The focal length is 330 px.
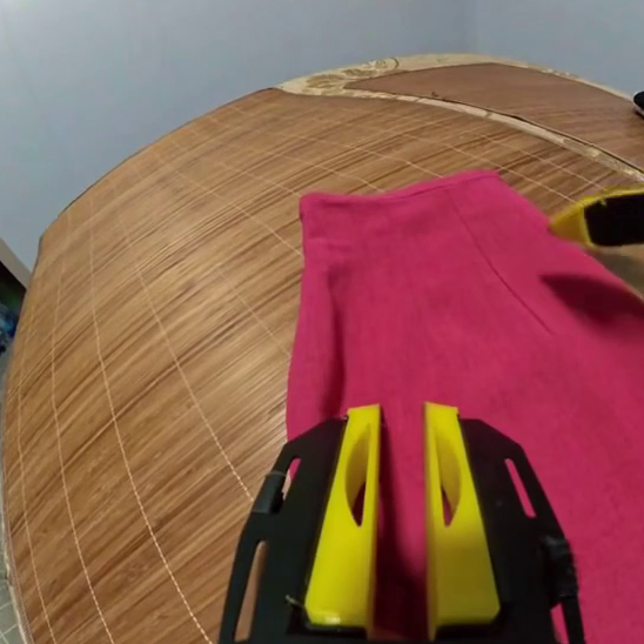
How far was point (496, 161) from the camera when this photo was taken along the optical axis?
1.462ft

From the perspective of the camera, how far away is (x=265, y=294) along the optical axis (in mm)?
355

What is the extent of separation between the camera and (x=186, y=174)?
77.1 cm

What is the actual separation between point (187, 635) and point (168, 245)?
506 millimetres

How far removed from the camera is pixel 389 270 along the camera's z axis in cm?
32.1

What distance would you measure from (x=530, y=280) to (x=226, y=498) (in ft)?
1.041

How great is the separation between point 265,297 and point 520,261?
254mm

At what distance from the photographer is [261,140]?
0.770 metres

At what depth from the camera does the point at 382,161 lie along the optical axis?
504 millimetres

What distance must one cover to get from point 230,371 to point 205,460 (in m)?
0.082

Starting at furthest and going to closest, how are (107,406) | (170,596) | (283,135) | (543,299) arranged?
(283,135)
(107,406)
(543,299)
(170,596)

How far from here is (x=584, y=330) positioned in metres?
0.219

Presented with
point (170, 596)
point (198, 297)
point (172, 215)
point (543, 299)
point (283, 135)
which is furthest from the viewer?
point (283, 135)

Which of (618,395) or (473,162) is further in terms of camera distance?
(473,162)

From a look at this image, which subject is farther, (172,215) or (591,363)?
(172,215)

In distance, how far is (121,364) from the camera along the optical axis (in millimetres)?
359

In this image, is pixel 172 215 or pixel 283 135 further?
pixel 283 135

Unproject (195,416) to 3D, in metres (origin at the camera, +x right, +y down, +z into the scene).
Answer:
(-0.113, 0.075, 0.277)

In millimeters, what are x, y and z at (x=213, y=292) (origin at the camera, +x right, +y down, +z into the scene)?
(-125, -38, 387)

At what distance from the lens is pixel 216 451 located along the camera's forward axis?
248mm

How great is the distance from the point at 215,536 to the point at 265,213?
40.9 centimetres

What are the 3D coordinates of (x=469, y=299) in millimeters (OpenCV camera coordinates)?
(126, -25, 276)

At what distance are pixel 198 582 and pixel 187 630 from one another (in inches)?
1.50
